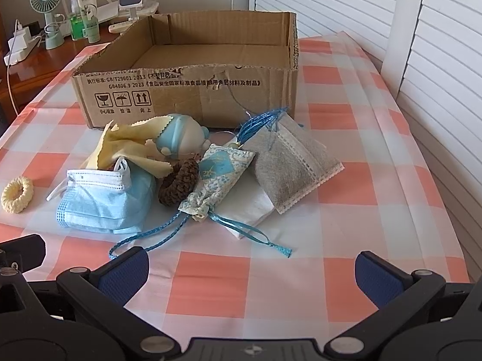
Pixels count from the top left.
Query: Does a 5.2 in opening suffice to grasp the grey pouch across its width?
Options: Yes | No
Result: Yes
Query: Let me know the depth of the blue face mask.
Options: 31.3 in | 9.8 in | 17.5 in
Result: 9.8 in
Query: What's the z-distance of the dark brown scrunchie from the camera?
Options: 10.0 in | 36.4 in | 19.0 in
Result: 10.0 in
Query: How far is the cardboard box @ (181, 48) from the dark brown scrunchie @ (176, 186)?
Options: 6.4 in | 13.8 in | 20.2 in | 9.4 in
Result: 13.8 in
